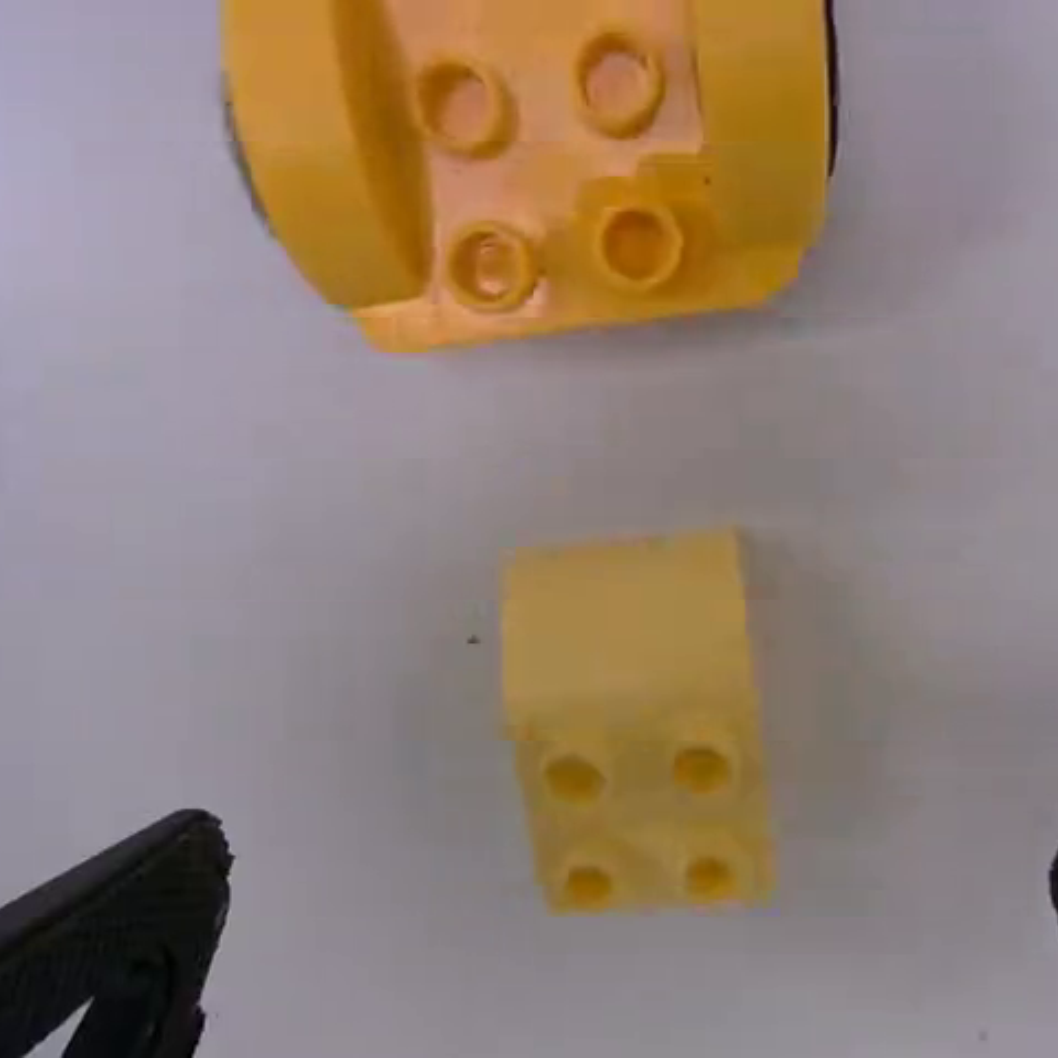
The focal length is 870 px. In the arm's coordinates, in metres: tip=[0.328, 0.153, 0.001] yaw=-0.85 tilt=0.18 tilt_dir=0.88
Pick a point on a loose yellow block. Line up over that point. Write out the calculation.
Loose yellow block: pixel (633, 715)
Spot straight below the gripper: (651, 777)
Offset right in the image ≈ -0.003 m
Offset up in the image ≈ 0.009 m
Image right, in the arm's axes = (cos(yaw), sin(yaw)) = (cos(-0.85), sin(-0.85)) = (0.660, -0.751)
Image up, in the arm's axes = (-sin(yaw), cos(yaw)) = (0.751, 0.660)
Move = offset right · image right + offset up · image up = -0.003 · (0.660, -0.751) + 0.009 · (0.751, 0.660) = (0.005, 0.008) m
New position = tip + move = (0.328, 0.153) + (0.005, 0.008) = (0.333, 0.161) m
Distance to move = √(0.005² + 0.008²) = 0.009 m
Already lined up (within 0.02 m)? 0.009 < 0.02, so yes
